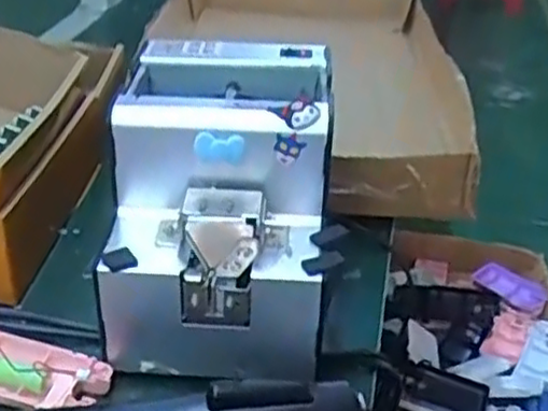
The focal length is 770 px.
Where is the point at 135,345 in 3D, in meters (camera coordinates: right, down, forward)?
(-0.079, 0.080, 0.435)

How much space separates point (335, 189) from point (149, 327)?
8.75 inches

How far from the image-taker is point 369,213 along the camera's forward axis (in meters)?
0.61

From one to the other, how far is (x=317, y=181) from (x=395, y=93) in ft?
1.48

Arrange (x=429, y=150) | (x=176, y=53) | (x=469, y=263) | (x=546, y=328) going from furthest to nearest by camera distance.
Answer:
(x=469, y=263) > (x=546, y=328) > (x=429, y=150) > (x=176, y=53)

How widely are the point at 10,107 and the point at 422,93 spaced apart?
0.41 metres

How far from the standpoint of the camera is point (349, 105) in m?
0.92

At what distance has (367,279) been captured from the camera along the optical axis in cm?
55.1

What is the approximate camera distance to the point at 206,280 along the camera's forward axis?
0.41m

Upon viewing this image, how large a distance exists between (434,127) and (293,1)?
368 mm

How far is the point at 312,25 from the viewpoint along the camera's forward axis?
1027 mm

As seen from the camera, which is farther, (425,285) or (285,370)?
(425,285)

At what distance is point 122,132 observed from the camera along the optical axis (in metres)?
0.42

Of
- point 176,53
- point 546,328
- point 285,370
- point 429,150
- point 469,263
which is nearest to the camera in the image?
point 285,370

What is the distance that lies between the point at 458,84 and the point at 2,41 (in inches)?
16.50

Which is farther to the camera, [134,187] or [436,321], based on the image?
[436,321]

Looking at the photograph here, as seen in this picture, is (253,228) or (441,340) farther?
(441,340)

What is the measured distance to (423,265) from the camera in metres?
1.06

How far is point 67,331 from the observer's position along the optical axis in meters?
0.47

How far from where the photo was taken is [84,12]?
0.96 m

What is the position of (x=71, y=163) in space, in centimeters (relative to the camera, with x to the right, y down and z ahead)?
(-16.2, -3.4, 60.7)

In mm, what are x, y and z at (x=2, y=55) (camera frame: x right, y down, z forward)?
(-218, -121, 607)

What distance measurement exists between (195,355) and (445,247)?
73.3cm
